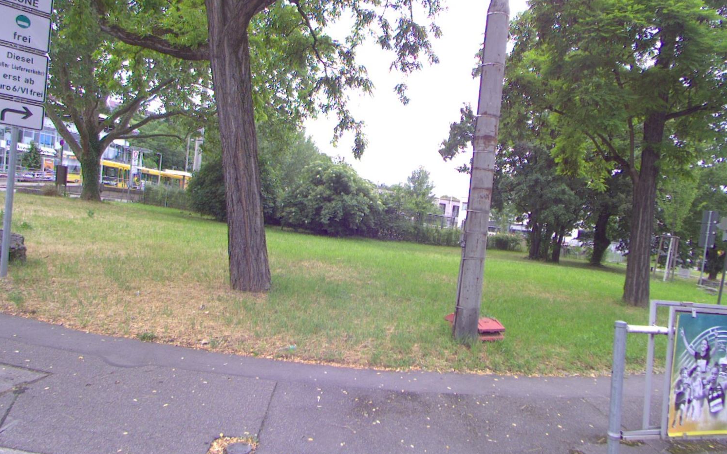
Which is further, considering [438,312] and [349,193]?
[349,193]

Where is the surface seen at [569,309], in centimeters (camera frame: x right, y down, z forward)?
(389, 149, 898)

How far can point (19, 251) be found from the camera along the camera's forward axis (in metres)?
6.90

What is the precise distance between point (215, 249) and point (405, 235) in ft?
60.4

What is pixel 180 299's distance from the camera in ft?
20.6

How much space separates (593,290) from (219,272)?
10.0m

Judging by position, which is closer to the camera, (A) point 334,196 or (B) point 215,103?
(B) point 215,103

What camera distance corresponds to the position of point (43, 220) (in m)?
13.2

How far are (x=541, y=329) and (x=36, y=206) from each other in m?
18.9

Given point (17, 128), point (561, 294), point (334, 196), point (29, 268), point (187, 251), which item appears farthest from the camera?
point (334, 196)

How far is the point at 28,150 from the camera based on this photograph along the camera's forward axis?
6465 centimetres

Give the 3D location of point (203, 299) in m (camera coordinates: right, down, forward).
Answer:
(-2.15, 0.94, 6.44)

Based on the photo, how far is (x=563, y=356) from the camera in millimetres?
5622

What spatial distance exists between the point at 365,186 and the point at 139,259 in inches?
650

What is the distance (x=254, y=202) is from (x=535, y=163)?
23.6 m

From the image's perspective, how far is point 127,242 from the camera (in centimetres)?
1085

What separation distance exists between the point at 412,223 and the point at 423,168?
4317 cm

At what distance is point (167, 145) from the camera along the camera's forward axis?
30.9 meters

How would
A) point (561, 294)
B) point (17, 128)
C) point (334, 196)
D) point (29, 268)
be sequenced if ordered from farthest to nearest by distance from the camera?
point (334, 196), point (561, 294), point (29, 268), point (17, 128)

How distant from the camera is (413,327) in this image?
6130 mm

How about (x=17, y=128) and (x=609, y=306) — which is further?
(x=609, y=306)

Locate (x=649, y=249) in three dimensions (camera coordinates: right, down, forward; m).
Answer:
(6.47, 0.50, 10.81)

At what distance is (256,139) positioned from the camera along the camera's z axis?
7.12 m
